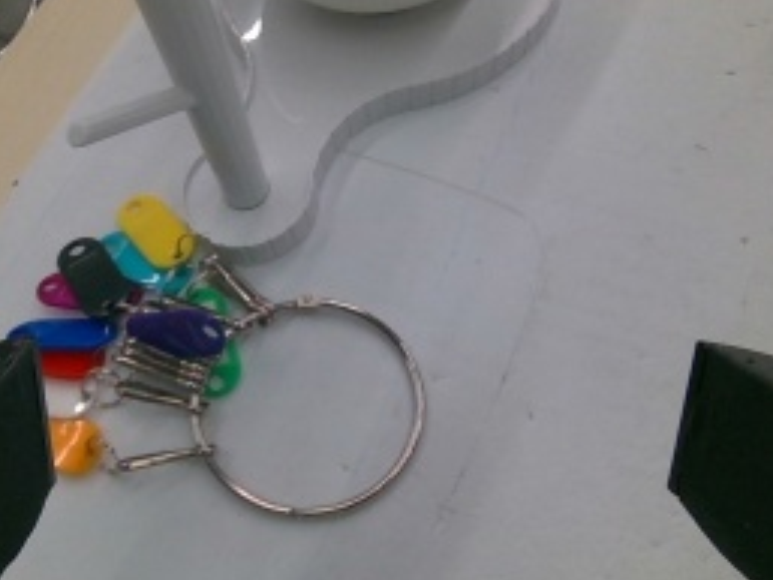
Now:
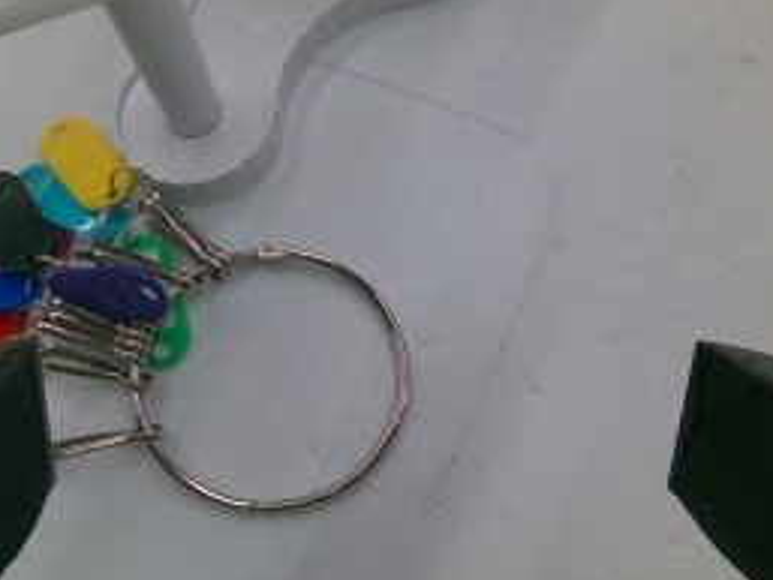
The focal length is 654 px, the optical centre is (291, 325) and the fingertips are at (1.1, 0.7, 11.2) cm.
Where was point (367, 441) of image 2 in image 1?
[389, 458]
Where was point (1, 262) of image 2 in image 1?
[86, 309]
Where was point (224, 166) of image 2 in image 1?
[270, 233]
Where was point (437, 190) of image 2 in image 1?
[446, 253]
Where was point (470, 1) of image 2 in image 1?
[470, 103]
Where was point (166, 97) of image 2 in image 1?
[226, 178]
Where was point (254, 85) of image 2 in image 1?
[294, 169]
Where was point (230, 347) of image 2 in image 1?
[274, 380]
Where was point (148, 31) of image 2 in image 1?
[217, 126]
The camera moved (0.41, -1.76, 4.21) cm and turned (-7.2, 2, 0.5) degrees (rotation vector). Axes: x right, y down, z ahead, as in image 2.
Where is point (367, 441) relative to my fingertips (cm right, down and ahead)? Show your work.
In image 1: (389, 458)
Lens distortion: small
With the camera's turn undone = (389, 458) rotated by (7.2, -2, -0.5) degrees = (365, 373)
Parallax in y = 373 - 441 = -68 px
Pixels from centre = 373 - 325 = 48 px
Depth = (focal length · move down - pixels from centre · move ahead) / parallax = (654 · (-1.76) - 48 · 4.21) / (-68) = (-1151.04 - 202.08) / (-68) = -1353.12 / (-68) = 19.9 cm
Right of the camera = (x - centre x) · depth / focal length = (367 - 291) · 19.9 / 654 = 2.3 cm
Down from the camera = (y - centre y) · depth / focal length = (441 - 325) · 19.9 / 654 = 3.5 cm
Offset = (right, down, depth) - fingertips = (2.3, 3.5, 19.9) - (1.1, 0.7, 11.2) = (1.2, 2.8, 8.7) cm
Between the fingers? no
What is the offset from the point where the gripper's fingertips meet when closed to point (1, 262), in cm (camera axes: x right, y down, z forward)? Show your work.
In image 1: (86, 309)
Lens distortion: small
With the camera's turn undone = (86, 309) rotated by (7.2, -2, -0.5) degrees = (58, 227)
Parallax in x = 58 - 1 = 57 px
Pixels from centre = 58 - 291 = -233 px
Depth = (focal length · move right - pixels from centre · move ahead) / parallax = (654 · 0.41 - (-233) · 4.21) / 57 = (268.14 - (-980.93)) / 57 = 1249.07 / 57 = 21.9 cm
Right of the camera = (x - centre x) · depth / focal length = (1 - 291) · 21.9 / 654 = -9.7 cm
Down from the camera = (y - centre y) · depth / focal length = (262 - 325) · 21.9 / 654 = -2.1 cm
Offset = (right, down, depth) - fingertips = (-9.7, -2.1, 21.9) - (1.1, 0.7, 11.2) = (-10.8, -2.8, 10.7) cm
Between the fingers? no
